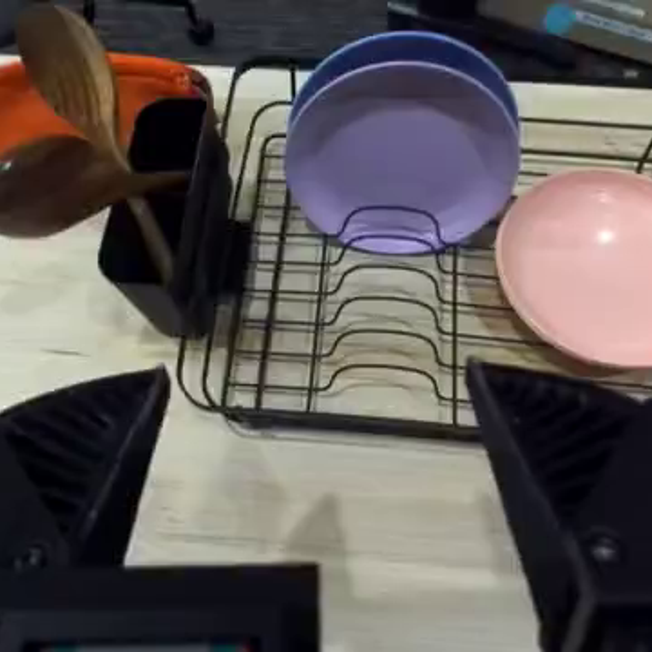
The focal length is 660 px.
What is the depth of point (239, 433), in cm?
50.4
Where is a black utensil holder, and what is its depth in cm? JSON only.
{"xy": [178, 143], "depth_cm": 51.3}
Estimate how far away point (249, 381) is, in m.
0.519
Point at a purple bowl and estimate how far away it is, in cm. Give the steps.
Pixel: (402, 153)
Opposite edges: (287, 157), (518, 157)
Size in pixels = 518 - 287 = 231 px
Physical size ~ 17.1 cm
Depth = focal length * physical size / size in pixels = 660 * 17.1 / 231 = 48.9 cm
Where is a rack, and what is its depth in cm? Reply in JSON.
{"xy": [343, 341], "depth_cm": 53.2}
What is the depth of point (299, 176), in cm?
51.7
